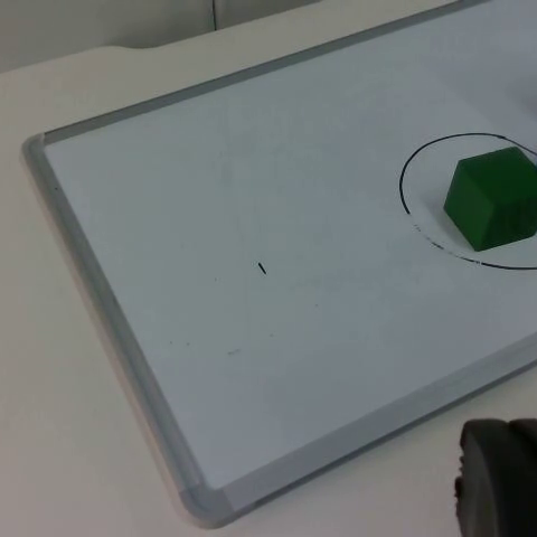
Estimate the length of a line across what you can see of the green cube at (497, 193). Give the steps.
Real size ≈ 6.7 cm
Endpoints: (487, 153), (510, 242)
Size in the image = sqrt((510 - 487)^2 + (242 - 153)^2) = 92 px
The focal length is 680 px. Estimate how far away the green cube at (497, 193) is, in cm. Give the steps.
Depth = focal length * real size / size in the image = 680 * 6.7 / 92 = 49.5 cm
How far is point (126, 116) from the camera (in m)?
0.636
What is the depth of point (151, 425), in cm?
42.8
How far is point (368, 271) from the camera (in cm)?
50.3
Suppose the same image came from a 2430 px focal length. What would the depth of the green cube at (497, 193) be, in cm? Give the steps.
Depth = focal length * real size / size in the image = 2430 * 6.7 / 92 = 177.0 cm
